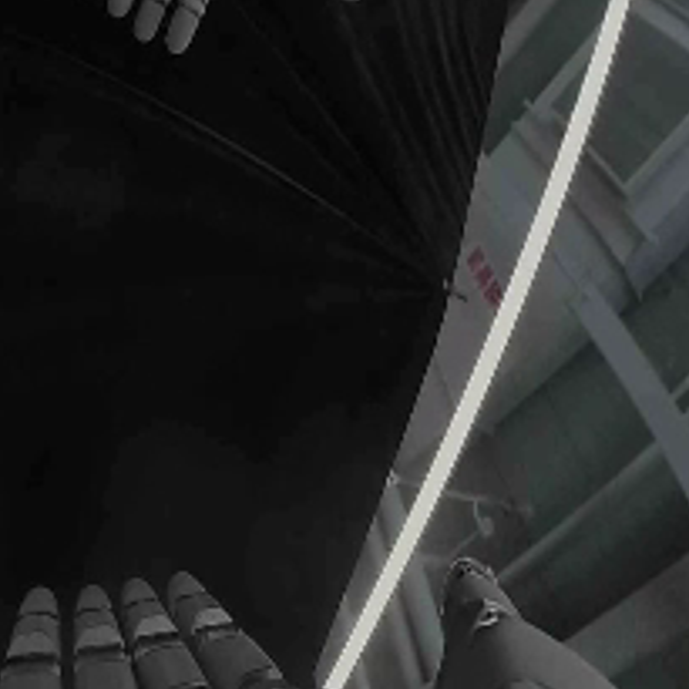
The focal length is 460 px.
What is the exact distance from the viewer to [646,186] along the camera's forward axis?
74.81 inches

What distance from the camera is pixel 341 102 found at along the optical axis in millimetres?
1005

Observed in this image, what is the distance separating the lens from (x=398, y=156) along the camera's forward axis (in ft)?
3.722

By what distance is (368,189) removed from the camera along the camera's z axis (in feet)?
3.677

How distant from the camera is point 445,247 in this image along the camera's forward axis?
1.343 metres

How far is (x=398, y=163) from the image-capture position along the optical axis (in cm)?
114.2

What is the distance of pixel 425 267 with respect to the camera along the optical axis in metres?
1.281

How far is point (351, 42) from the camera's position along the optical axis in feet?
3.062

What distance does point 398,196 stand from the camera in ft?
3.879

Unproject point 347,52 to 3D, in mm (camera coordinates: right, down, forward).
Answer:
(15, -515, 938)
